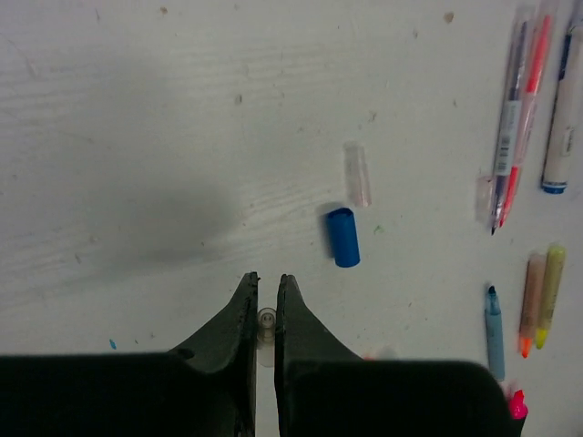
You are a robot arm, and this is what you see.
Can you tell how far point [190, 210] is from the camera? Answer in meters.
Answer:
0.171 meters.
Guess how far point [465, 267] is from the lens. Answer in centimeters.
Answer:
26.2 centimeters.
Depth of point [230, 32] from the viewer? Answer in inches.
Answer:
6.1 inches.
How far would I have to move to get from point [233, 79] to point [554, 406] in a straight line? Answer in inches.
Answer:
18.8 inches.
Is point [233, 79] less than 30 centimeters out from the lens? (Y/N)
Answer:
Y.
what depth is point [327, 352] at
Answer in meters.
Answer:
0.074 meters.
